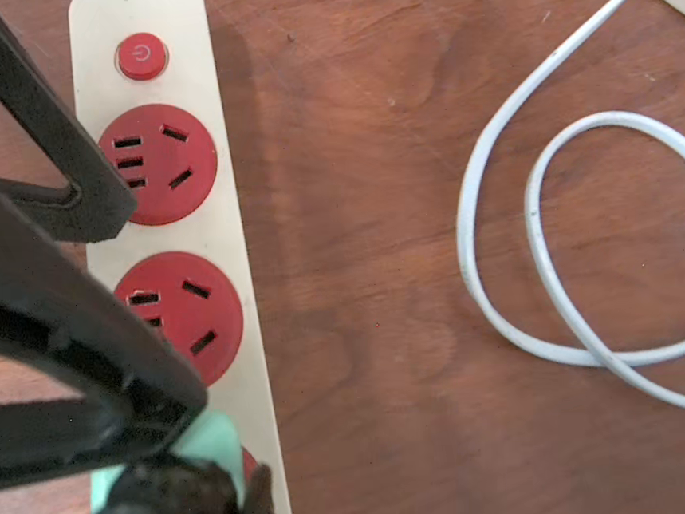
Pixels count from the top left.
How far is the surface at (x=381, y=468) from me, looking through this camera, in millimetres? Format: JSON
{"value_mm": 163}

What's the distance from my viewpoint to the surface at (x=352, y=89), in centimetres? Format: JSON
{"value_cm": 19.3}

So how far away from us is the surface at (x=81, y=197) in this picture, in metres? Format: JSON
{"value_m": 0.110}

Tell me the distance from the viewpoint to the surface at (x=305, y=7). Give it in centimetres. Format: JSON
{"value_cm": 19.7}

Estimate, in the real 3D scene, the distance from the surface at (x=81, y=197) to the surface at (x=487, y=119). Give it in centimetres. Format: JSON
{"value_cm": 14.1}

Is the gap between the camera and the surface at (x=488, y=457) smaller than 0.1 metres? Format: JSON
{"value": false}

